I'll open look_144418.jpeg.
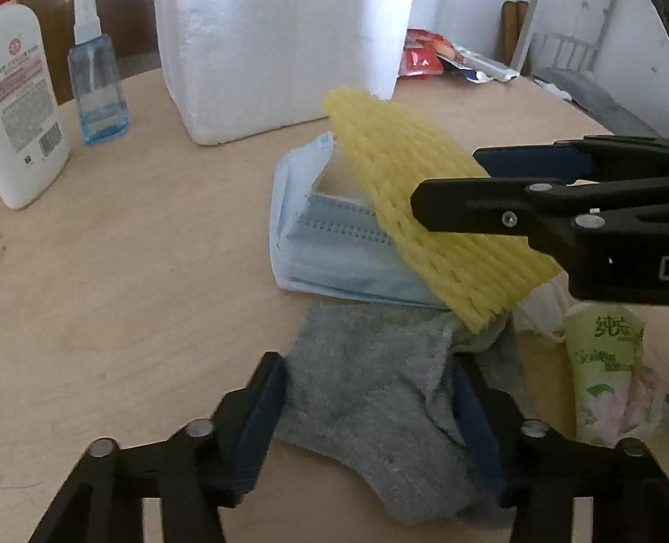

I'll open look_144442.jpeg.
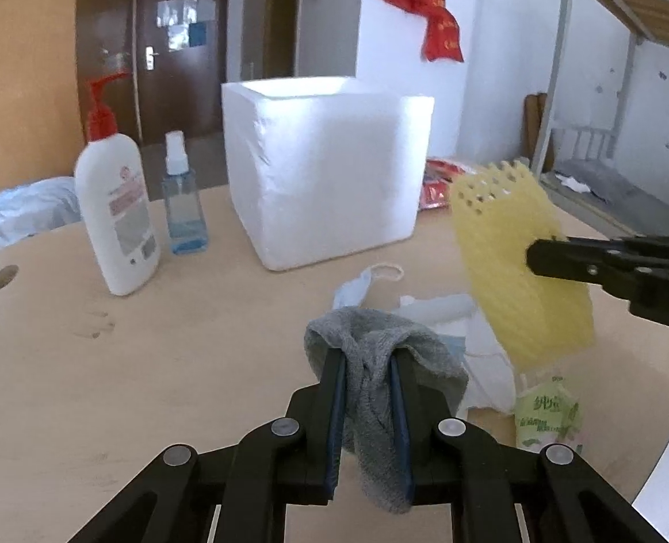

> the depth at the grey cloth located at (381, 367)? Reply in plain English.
11 cm or so.
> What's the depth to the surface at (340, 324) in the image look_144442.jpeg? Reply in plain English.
Somewhere near 12 cm.
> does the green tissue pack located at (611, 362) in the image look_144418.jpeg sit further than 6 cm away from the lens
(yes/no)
yes
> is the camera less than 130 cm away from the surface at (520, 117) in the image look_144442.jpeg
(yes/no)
no
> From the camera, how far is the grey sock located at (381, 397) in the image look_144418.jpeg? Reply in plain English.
About 10 cm from the camera.
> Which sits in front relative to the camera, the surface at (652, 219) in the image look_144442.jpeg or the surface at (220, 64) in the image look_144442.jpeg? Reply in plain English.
The surface at (652, 219) in the image look_144442.jpeg, by the look of it.
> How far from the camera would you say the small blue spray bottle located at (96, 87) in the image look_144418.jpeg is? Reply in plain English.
Estimated at 20 cm.
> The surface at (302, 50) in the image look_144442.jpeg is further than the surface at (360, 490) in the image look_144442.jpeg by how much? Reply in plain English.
Close to 172 cm.
